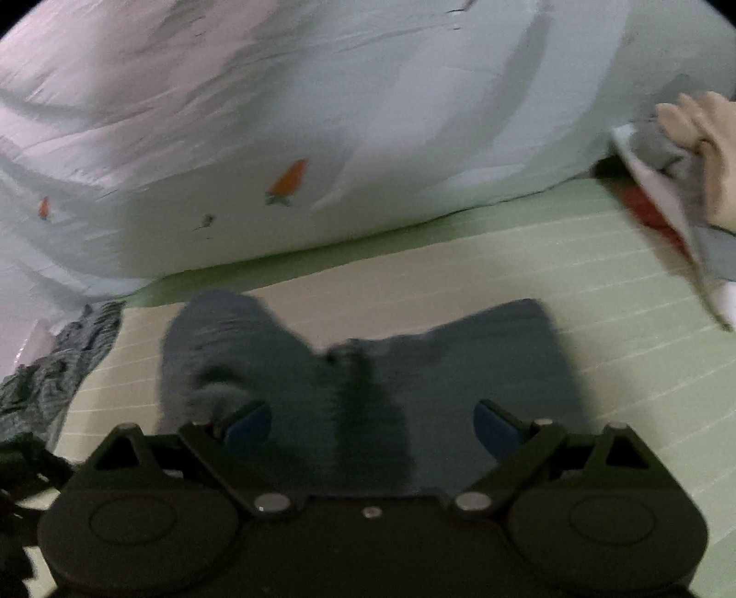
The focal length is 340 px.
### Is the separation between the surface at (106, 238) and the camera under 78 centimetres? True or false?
True

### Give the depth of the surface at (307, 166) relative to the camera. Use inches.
13.4 inches

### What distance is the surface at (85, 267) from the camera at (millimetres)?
484 millimetres

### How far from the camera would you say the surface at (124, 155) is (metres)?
0.286 metres

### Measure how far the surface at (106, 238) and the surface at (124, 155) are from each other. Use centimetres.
18.2 centimetres

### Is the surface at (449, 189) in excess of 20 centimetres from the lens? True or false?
True

